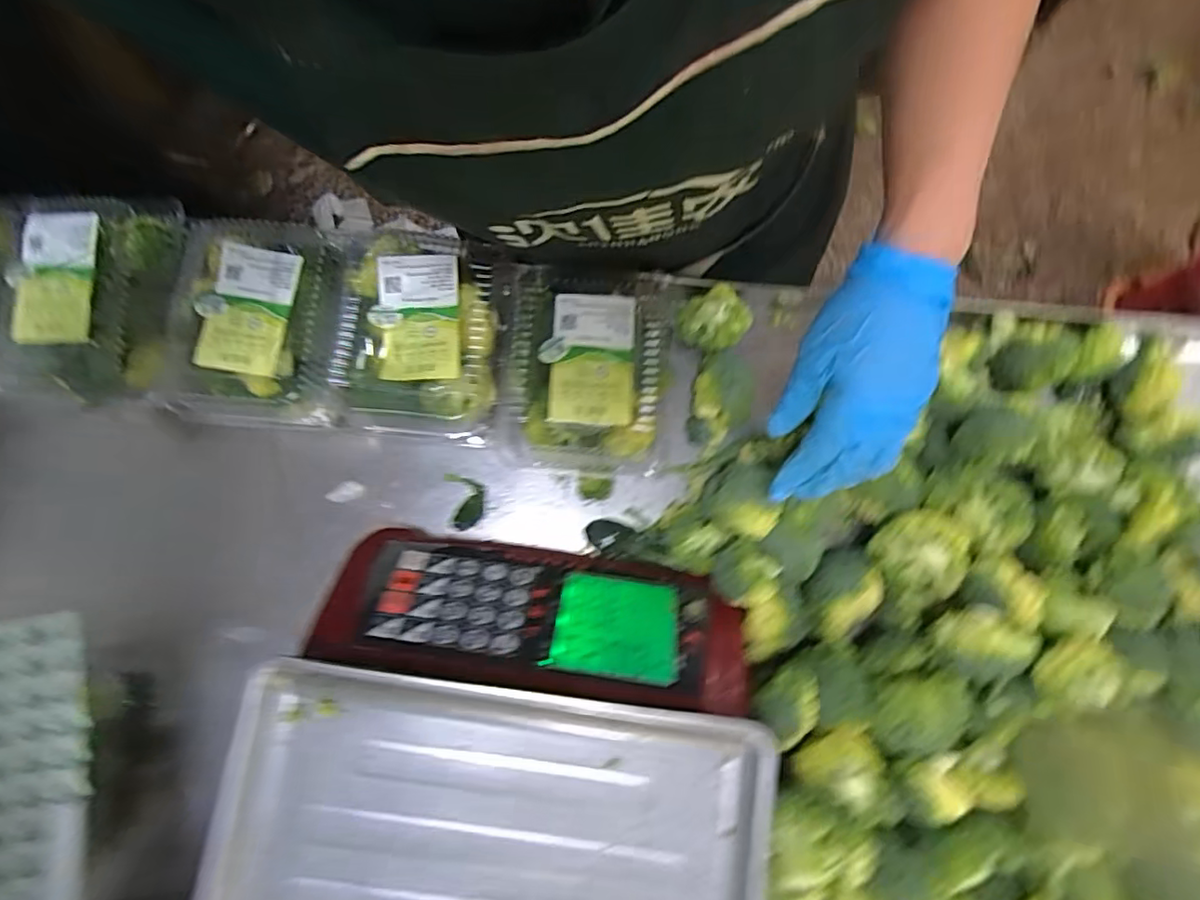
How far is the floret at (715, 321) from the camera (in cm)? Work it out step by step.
Endpoints: (685, 342), (742, 297)
Real span ≈ 6.6 cm
Span in pixels = √((742 − 685)² + (342 − 297)²) = 73 px
Focal length ≈ 590 px
Distance = focal length × real span ÷ span in pixels = 590 × 6.6 ÷ 73 = 53.3 cm
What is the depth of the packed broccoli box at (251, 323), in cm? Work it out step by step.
Endpoints: (252, 220), (252, 426)
Real span ≈ 16.8 cm
Span in pixels = 426 − 220 = 206 px
Distance = focal length × real span ÷ span in pixels = 590 × 16.8 ÷ 206 = 48.1 cm
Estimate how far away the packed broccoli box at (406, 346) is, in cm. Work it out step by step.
Endpoints: (418, 231), (418, 435)
Real span ≈ 16.6 cm
Span in pixels = 435 − 231 = 204 px
Distance = focal length × real span ÷ span in pixels = 590 × 16.6 ÷ 204 = 48.0 cm
